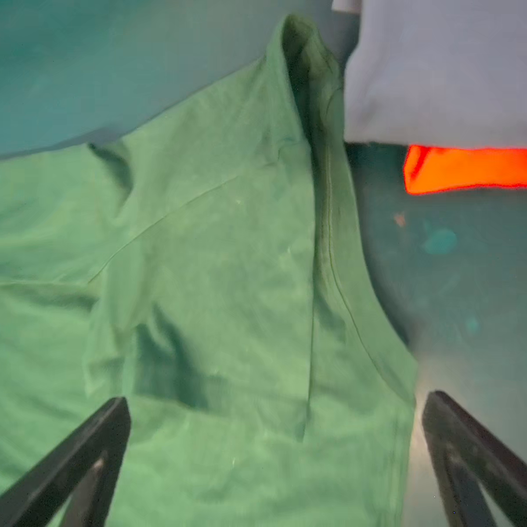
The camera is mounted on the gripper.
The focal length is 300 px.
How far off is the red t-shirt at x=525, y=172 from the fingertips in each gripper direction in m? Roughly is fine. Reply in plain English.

You'd move 0.14 m to the right, 0.05 m up and 0.09 m forward.

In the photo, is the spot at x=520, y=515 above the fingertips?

No.

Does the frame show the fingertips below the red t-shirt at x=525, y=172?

Yes.

